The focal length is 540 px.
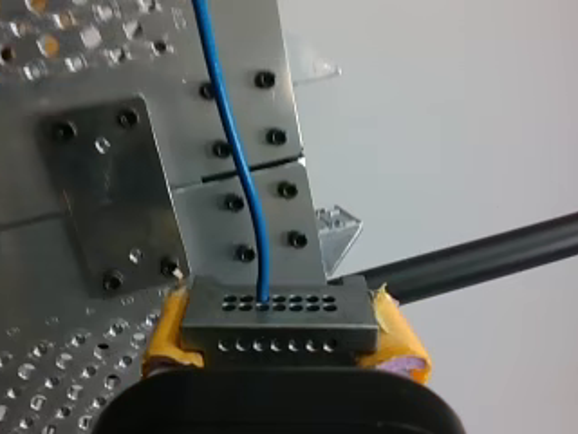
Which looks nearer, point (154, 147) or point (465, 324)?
point (154, 147)

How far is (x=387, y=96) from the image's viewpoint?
0.348 meters

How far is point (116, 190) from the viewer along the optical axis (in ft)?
0.900

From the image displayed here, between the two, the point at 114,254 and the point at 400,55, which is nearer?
the point at 114,254

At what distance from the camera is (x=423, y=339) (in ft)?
1.247

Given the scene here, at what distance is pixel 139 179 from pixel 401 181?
0.176 meters

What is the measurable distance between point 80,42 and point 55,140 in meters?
0.048

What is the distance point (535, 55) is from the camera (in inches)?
14.36

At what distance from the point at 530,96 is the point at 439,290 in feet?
0.465

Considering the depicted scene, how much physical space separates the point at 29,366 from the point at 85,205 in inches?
3.73

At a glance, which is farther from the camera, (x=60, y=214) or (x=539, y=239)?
(x=539, y=239)

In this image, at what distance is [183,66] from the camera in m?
0.273

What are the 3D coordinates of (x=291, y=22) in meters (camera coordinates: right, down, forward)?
(0.001, -0.112, 0.320)

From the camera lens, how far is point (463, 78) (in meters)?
0.357

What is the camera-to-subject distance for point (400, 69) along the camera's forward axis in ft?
1.131

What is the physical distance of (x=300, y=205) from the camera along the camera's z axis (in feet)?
0.996

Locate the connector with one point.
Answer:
(279, 322)

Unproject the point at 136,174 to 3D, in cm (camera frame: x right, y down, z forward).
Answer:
(-7.8, -2.2, 27.5)
